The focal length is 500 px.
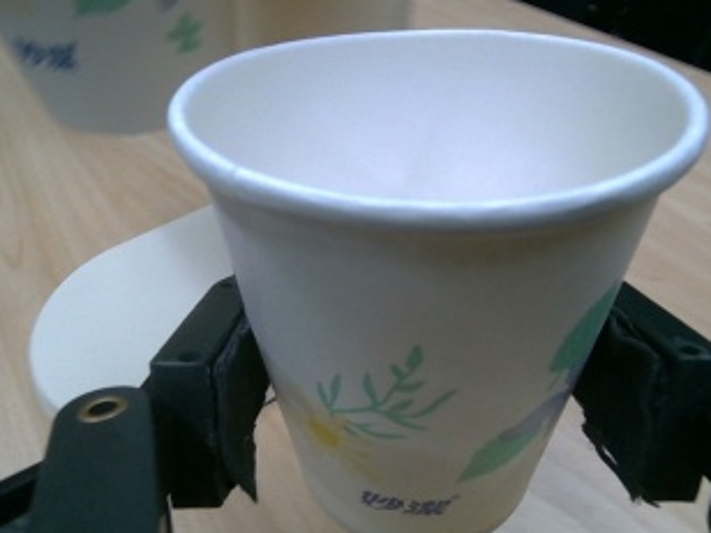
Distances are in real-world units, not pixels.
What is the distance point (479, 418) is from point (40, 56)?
0.378 ft

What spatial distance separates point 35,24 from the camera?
102 millimetres

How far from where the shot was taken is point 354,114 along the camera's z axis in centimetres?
8.4

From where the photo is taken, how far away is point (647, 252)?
0.239 meters

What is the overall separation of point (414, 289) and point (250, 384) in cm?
4.2

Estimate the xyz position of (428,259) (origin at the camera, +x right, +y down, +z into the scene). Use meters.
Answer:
(0.007, -0.001, 0.044)

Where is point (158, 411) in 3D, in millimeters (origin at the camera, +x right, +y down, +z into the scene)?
(-26, 19, 67)

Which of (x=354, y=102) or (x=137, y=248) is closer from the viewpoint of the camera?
(x=354, y=102)

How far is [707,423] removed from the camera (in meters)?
0.066

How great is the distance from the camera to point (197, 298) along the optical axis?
0.665ft

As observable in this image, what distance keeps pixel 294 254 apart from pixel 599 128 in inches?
2.00

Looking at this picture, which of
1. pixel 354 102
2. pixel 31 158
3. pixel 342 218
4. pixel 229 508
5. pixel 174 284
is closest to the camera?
pixel 342 218

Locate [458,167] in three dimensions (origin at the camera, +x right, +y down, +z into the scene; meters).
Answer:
(0.018, -0.018, 0.088)

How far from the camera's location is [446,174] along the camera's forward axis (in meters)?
0.089

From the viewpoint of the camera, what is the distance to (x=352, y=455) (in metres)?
0.071

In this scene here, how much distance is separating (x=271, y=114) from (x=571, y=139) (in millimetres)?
46

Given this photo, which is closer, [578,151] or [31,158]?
[578,151]

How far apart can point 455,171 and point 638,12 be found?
199.8 centimetres

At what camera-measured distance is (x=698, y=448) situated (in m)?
0.067

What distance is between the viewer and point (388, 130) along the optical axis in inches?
3.40

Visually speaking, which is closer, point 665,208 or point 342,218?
point 342,218

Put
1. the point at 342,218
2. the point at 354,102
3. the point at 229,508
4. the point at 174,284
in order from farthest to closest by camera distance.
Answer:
the point at 174,284 → the point at 229,508 → the point at 354,102 → the point at 342,218
